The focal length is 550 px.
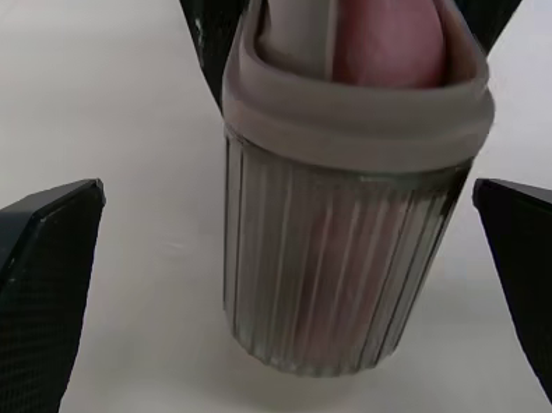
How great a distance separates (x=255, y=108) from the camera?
0.083m

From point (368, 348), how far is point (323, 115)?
0.059m

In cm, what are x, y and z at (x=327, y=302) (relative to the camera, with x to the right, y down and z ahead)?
(1.0, 1.8, 10.6)

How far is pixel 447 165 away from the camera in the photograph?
0.284ft

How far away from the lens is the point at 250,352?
0.419 ft

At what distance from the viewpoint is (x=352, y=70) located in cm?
8.4

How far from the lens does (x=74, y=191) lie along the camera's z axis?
0.288 ft

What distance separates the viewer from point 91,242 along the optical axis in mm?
94

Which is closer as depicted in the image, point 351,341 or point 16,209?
point 16,209

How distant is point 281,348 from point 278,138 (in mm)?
54

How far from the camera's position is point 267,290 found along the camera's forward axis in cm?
11.0

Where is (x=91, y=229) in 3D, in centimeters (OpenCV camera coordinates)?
(-3.2, 0.4, 9.4)

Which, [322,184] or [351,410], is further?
[351,410]

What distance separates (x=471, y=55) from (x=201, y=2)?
49 mm

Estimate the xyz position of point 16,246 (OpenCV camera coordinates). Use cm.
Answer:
(-3.3, 0.5, 6.8)

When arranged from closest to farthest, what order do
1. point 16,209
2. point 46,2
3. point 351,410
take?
point 16,209 → point 351,410 → point 46,2

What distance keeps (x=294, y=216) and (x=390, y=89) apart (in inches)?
1.06

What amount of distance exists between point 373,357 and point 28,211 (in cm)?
8.0

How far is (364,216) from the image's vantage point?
90 mm

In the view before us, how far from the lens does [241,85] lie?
8.6 centimetres

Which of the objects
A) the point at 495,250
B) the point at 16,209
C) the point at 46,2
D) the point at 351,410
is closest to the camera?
the point at 16,209
